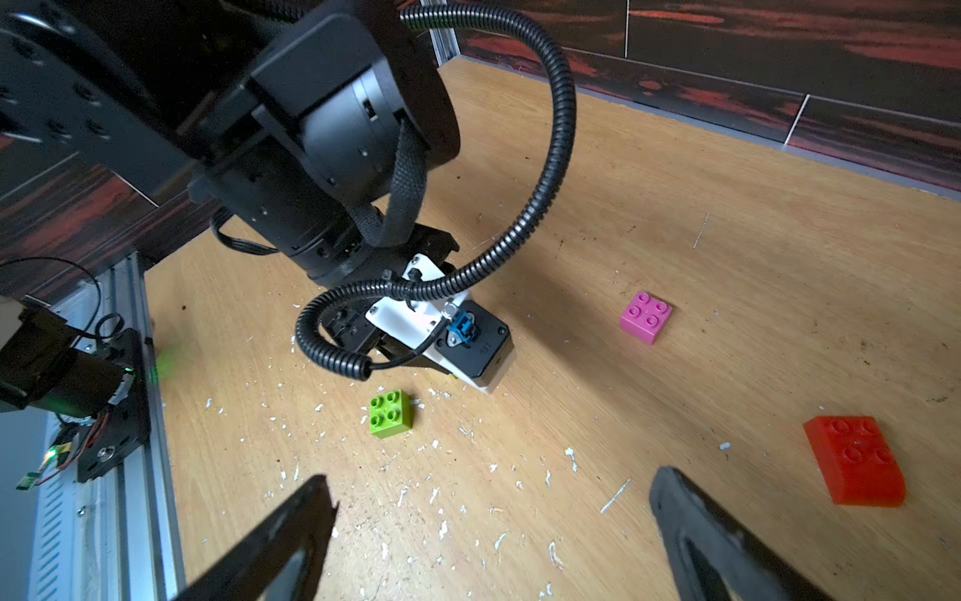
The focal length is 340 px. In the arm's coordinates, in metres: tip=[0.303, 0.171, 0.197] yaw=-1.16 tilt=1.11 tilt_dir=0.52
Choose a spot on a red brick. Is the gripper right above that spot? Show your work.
Red brick: at (852, 460)
Where the gripper would land: (542, 534)
Error right in the picture: about 0.197 m
Error up in the picture: about 0.033 m
Picture right, in the arm's axes = (cos(yaw), sin(yaw)) = (cos(-1.16), sin(-1.16)) = (0.399, -0.917)
Picture up, in the arm's axes = (-sin(yaw), cos(yaw)) = (0.917, 0.399)
Move = error right * picture right + error up * picture up = 0.197 * (0.399, -0.917) + 0.033 * (0.917, 0.399) = (0.109, -0.167) m
New position = tip + move = (0.303, 0.171) + (0.109, -0.167) = (0.412, 0.004) m
Distance to move = sqrt(0.109^2 + (-0.167)^2) = 0.199 m
Lined up (within 0.02 m)? 0.199 >= 0.02, so no
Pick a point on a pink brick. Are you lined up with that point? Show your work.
Pink brick: at (644, 316)
Where the gripper would land: (542, 534)
Error right in the picture: about 0.104 m
Error up in the picture: about 0.147 m
Picture right, in the arm's axes = (cos(yaw), sin(yaw)) = (cos(-1.16), sin(-1.16)) = (0.399, -0.917)
Picture up, in the arm's axes = (-sin(yaw), cos(yaw)) = (0.917, 0.399)
Move = error right * picture right + error up * picture up = 0.104 * (0.399, -0.917) + 0.147 * (0.917, 0.399) = (0.176, -0.037) m
New position = tip + move = (0.303, 0.171) + (0.176, -0.037) = (0.479, 0.134) m
Distance to move = sqrt(0.176^2 + (-0.037)^2) = 0.180 m
Lined up (within 0.02 m)? 0.180 >= 0.02, so no
